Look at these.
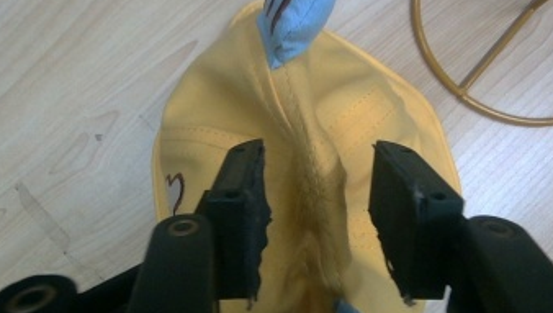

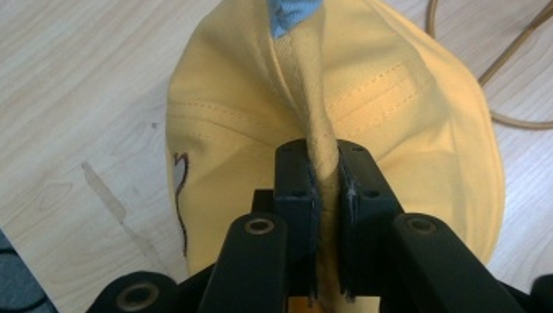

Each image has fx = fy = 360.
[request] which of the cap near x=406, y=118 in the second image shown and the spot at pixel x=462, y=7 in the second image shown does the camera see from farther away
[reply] The spot at pixel x=462, y=7 in the second image shown.
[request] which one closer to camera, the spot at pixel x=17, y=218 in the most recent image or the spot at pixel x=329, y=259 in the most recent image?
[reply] The spot at pixel x=329, y=259 in the most recent image.
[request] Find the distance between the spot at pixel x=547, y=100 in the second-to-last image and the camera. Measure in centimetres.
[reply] 23.2 cm.
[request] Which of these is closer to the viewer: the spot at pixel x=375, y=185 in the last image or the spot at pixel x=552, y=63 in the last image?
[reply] The spot at pixel x=375, y=185 in the last image.
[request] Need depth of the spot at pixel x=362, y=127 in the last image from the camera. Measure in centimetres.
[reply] 12.9 cm.
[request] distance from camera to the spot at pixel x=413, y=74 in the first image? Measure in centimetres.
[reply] 23.8 cm.
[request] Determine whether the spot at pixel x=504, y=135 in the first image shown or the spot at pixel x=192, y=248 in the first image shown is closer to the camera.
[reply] The spot at pixel x=192, y=248 in the first image shown.
